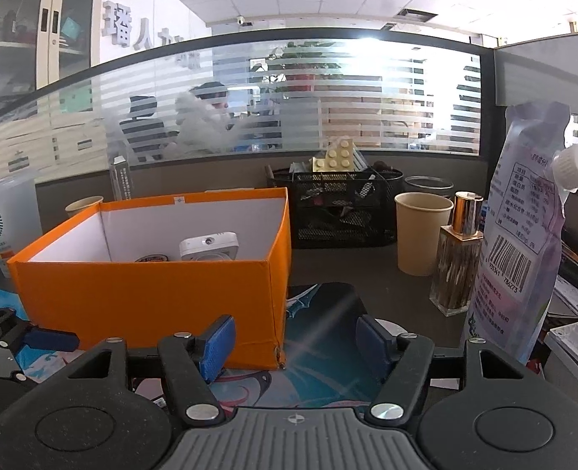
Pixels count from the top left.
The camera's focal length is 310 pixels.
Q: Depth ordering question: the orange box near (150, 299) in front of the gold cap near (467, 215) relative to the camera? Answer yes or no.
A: yes
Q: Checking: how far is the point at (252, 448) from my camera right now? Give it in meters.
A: It's about 0.045 meters away.
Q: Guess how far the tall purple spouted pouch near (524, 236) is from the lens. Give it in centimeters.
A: It's 15.3 centimeters away.
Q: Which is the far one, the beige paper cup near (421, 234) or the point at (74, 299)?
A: My answer is the beige paper cup near (421, 234).
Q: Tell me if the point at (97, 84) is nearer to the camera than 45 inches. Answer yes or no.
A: yes
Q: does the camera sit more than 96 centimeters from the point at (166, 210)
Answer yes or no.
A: no
